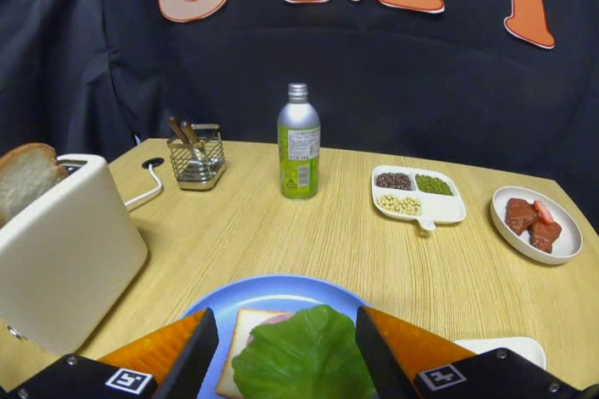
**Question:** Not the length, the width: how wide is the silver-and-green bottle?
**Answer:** Something like 6cm.

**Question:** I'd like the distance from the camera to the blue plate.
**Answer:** Roughly 27cm from the viewpoint.

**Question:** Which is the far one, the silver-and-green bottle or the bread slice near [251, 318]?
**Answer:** The silver-and-green bottle, I'd say.

